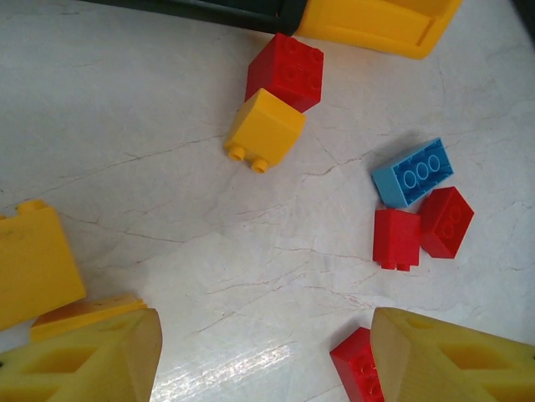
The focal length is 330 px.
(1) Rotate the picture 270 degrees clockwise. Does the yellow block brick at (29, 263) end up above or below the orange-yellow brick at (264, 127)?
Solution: below
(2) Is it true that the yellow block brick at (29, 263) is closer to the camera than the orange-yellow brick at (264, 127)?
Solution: yes
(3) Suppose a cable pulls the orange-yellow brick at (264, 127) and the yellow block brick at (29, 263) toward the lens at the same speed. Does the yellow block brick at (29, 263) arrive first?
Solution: yes
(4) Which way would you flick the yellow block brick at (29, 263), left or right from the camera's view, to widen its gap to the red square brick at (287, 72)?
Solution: left
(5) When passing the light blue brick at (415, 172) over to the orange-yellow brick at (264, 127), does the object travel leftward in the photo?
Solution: yes
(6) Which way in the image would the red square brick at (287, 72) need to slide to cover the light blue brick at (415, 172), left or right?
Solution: right
